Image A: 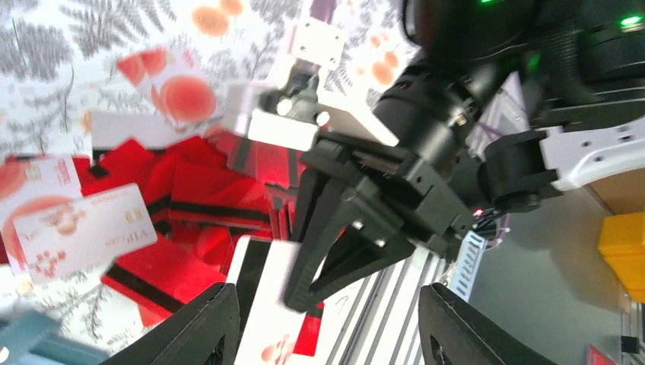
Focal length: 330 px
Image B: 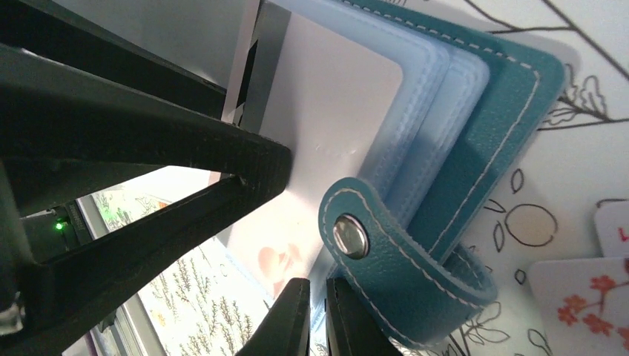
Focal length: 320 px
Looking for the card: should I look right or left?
Right.
